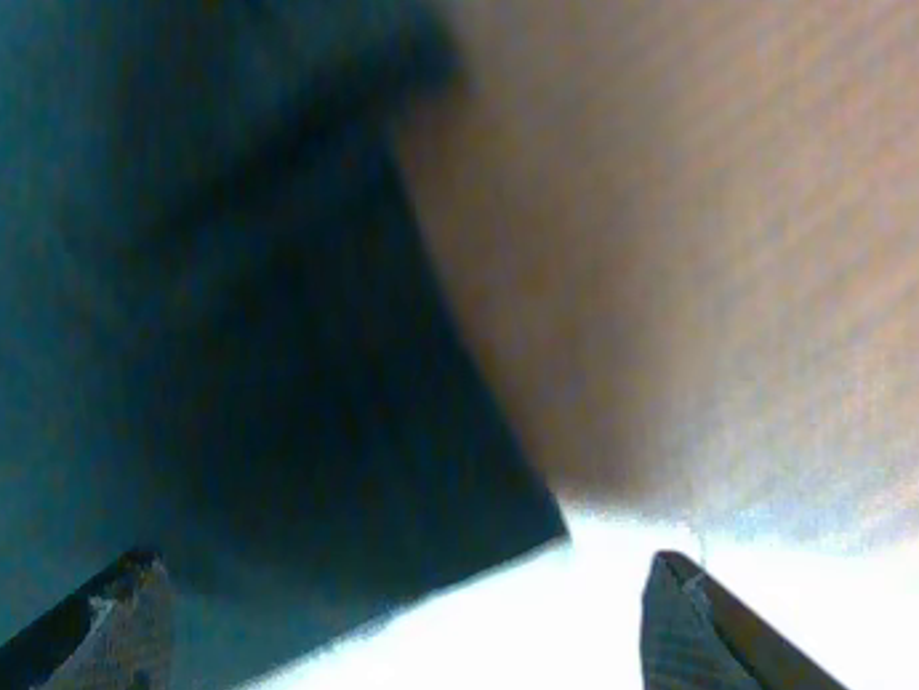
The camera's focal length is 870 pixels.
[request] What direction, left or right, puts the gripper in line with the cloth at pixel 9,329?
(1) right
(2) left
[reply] (2) left
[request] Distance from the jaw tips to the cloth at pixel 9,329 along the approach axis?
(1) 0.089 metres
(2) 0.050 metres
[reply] (2) 0.050 metres
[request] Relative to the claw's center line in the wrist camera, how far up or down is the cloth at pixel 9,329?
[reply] up by 0.010 metres
